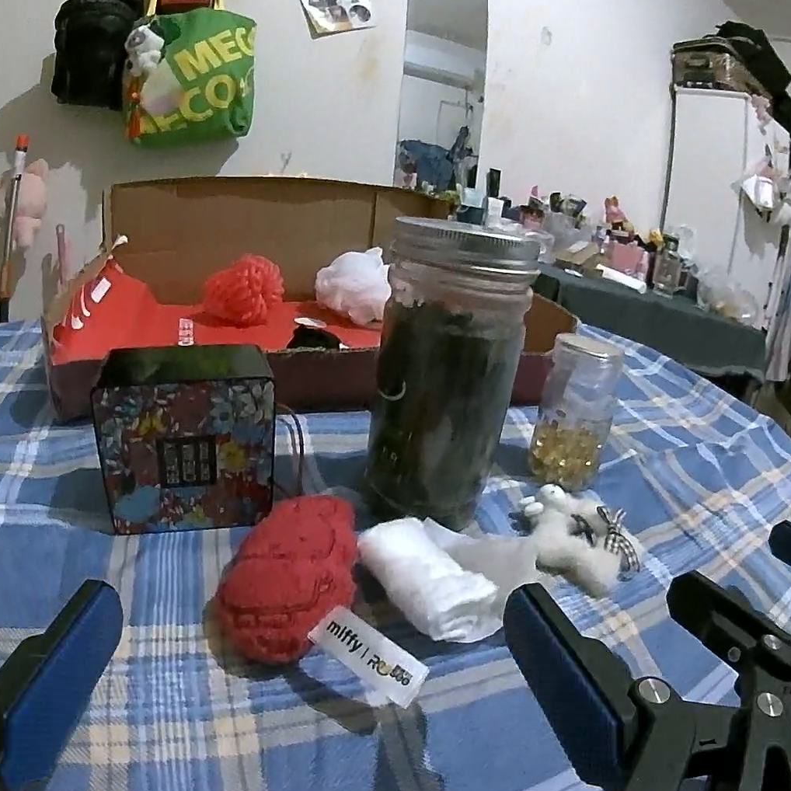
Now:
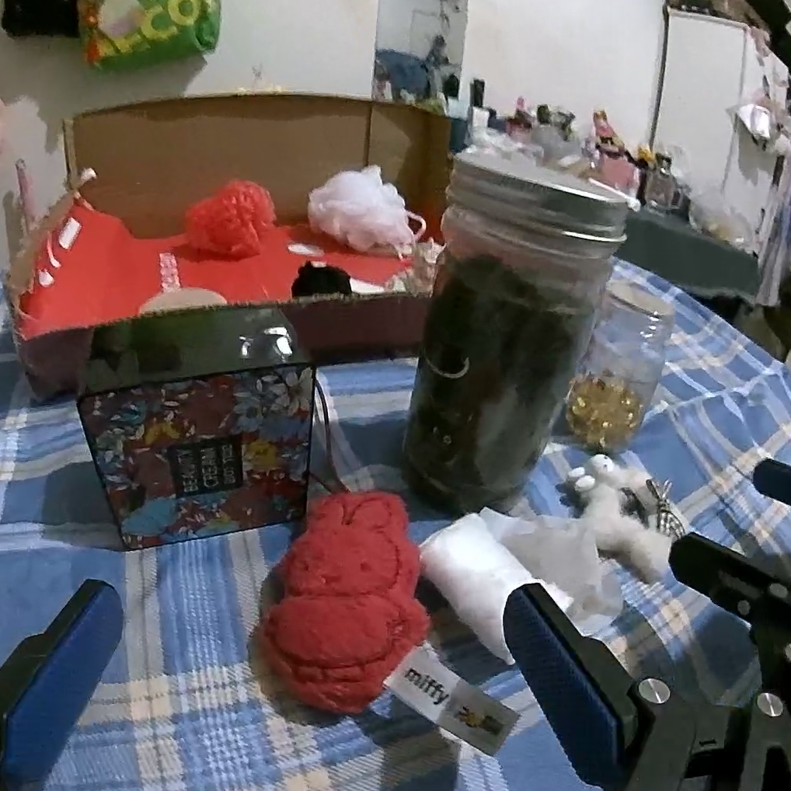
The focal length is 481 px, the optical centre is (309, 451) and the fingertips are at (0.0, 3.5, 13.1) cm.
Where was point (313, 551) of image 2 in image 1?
[264, 530]
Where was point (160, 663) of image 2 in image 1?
[127, 617]
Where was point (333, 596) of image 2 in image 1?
[272, 558]
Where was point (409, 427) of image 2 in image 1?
[369, 456]
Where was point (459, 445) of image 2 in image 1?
[406, 463]
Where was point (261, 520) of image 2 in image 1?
[232, 520]
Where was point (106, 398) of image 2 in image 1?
[112, 391]
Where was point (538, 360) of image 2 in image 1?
[468, 387]
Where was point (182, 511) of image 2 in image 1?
[164, 502]
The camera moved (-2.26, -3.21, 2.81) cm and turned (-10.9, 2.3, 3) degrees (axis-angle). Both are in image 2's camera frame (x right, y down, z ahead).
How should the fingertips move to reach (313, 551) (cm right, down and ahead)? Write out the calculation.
Same point in image 1: (264, 530)
Lens distortion: small
Corrected for the turn = (264, 530) rotated by (10.9, -2.3, -3) degrees = (247, 441)
Shift in y = 441 - 551 = -110 px
Pixels from centre = 441 - 451 = -10 px
Depth = (focal length * move down - pixels from centre * move ahead) / shift = (481 * (-3.21) - (-10) * 2.81) / (-110) = (-1544.01 - (-28.1)) / (-110) = -1515.91 / (-110) = 13.8 cm
Right of the camera = (x - centre x) * depth / focal length = (313 - 309) * 13.8 / 481 = 0.1 cm
Down from the camera = (y - centre y) * depth / focal length = (551 - 451) * 13.8 / 481 = 2.9 cm
Offset = (right, down, depth) - fingertips = (0.1, 2.9, 13.8) - (0.0, 3.5, 13.1) = (0.1, -0.6, 0.7) cm
Between the fingers? maybe
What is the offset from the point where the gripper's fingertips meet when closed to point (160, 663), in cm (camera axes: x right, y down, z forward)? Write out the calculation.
Same point in image 1: (127, 617)
Lens distortion: noticeable, but triangulation still works here
Corrected for the turn = (127, 617) rotated by (10.9, -2.3, -3) degrees = (120, 531)
Shift in y = 531 - 663 = -132 px
Pixels from centre = 531 - 451 = 80 px
Depth = (focal length * move down - pixels from centre * move ahead) / shift = (481 * (-3.21) - 80 * 2.81) / (-132) = (-1544.01 - 224.8) / (-132) = -1768.81 / (-132) = 13.4 cm
Right of the camera ~ -4.6 cm
Down from the camera ~ 6.5 cm
Offset = (right, down, depth) - fingertips = (-4.6, 6.5, 13.4) - (0.0, 3.5, 13.1) = (-4.6, 3.0, 0.3) cm
Between the fingers? no
